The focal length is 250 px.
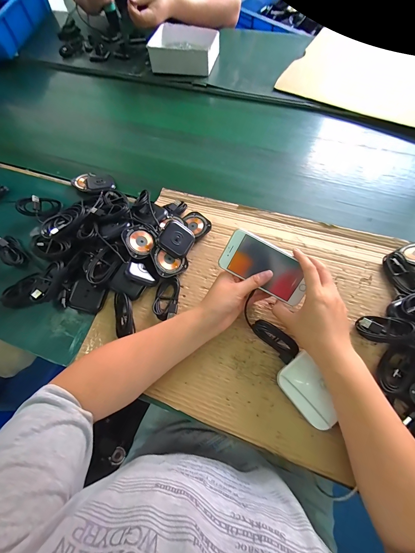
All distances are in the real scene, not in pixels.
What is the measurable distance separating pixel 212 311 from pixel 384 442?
0.828 feet

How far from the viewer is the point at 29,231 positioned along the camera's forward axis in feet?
1.671

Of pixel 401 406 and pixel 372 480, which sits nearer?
pixel 372 480

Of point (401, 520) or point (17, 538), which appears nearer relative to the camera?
point (17, 538)

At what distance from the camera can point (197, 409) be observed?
362 mm

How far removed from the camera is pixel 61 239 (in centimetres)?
45.0

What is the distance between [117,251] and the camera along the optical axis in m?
0.422

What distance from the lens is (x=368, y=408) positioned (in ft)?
0.959

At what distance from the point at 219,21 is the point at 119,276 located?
967mm

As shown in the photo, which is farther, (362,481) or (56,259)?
(56,259)

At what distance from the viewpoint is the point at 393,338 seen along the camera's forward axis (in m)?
0.353

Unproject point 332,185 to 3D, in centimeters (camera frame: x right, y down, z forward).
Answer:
(27.6, -20.1, 55.0)

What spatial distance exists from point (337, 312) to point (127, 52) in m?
0.951

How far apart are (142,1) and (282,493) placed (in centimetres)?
110.2

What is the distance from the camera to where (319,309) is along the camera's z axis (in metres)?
0.319

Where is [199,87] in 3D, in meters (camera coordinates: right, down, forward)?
(-0.021, -0.524, 0.686)

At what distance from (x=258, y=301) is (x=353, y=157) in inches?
16.40

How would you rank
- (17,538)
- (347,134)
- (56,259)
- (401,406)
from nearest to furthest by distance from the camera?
(17,538) < (401,406) < (56,259) < (347,134)

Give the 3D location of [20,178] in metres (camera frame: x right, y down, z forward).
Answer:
(-0.426, -0.225, 0.566)

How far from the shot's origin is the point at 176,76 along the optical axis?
70.6 centimetres

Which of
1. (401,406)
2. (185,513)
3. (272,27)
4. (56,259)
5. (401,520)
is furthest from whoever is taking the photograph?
(272,27)

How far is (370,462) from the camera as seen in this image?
28.9 centimetres

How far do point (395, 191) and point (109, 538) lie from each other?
68.0 centimetres
